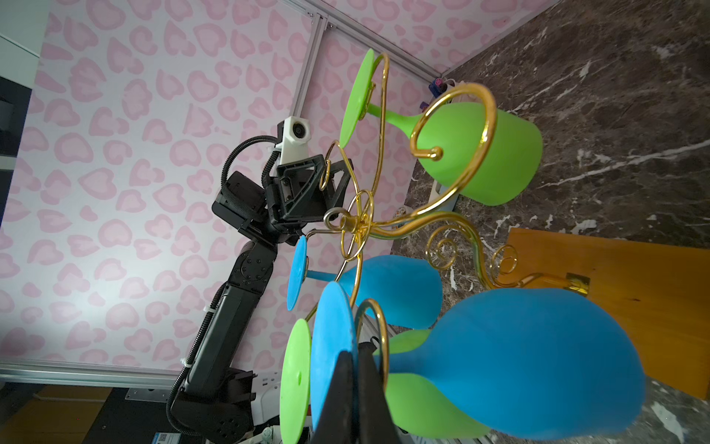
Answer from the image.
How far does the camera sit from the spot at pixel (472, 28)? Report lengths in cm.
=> The camera is 60.8 cm from the spot at pixel (472, 28).
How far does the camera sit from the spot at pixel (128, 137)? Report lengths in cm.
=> The camera is 61.3 cm from the spot at pixel (128, 137).
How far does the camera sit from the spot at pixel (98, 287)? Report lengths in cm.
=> The camera is 63.0 cm from the spot at pixel (98, 287).
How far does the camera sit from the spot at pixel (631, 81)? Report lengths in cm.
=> The camera is 32.2 cm from the spot at pixel (631, 81).
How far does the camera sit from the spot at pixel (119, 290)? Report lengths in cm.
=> The camera is 64.4 cm from the spot at pixel (119, 290).
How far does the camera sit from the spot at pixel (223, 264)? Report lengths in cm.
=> The camera is 71.4 cm from the spot at pixel (223, 264).
